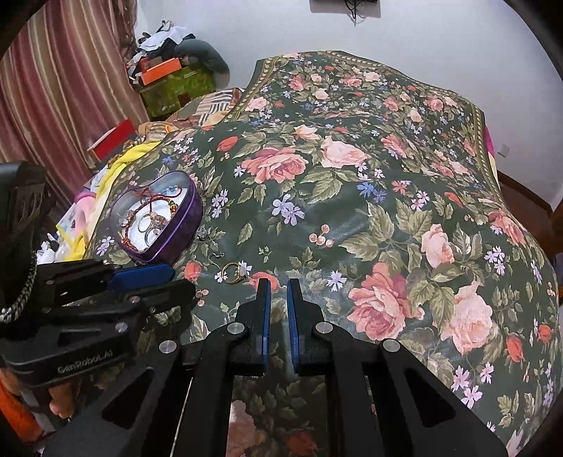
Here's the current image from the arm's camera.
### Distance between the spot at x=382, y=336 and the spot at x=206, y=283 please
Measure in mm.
I'd say 135 mm.

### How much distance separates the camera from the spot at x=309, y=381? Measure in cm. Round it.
I'd say 11 cm.

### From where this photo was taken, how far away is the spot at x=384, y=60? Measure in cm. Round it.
Maybe 84 cm.

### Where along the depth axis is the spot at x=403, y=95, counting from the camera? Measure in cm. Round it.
Estimated at 41 cm.

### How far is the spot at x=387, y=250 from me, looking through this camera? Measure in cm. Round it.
15 cm or so.

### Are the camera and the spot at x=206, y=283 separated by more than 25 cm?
No

